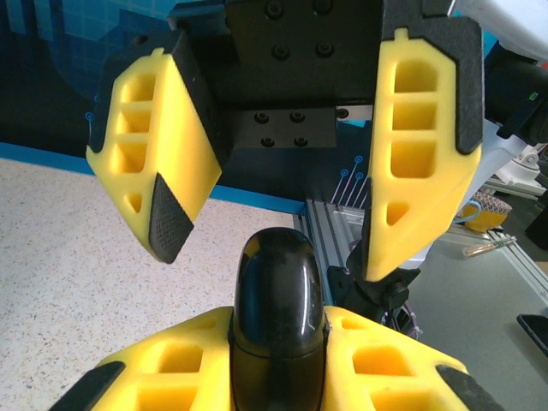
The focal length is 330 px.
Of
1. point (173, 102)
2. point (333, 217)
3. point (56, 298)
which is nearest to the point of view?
point (173, 102)

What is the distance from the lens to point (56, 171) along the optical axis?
63.1 centimetres

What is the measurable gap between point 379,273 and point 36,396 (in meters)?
0.413

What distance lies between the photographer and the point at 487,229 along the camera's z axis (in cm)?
86.4

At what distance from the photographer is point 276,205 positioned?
2.460 ft

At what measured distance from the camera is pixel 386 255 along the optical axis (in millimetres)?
80

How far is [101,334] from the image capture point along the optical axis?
40.6 cm

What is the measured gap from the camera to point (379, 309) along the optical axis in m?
0.472

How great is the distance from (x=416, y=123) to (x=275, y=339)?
0.218 ft

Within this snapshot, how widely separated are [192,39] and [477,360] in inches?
24.43

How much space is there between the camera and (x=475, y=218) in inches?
33.11

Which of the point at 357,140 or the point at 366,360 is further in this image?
the point at 357,140

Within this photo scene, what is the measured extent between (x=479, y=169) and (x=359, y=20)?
0.326 metres

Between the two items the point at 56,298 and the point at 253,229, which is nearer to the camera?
the point at 56,298

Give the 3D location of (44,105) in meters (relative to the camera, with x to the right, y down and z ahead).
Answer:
(-0.443, -0.192, 0.637)

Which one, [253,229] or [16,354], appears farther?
[253,229]

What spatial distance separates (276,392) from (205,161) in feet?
0.291

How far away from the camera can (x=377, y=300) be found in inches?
17.45

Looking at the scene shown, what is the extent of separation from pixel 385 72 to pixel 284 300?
0.065 metres

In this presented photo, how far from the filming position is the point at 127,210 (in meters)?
0.095

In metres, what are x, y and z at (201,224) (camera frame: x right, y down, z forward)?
(-0.134, 0.036, 0.618)

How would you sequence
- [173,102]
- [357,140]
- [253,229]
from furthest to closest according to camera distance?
1. [357,140]
2. [253,229]
3. [173,102]

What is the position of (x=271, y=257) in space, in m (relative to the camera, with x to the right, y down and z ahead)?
(-0.001, 0.012, 0.074)
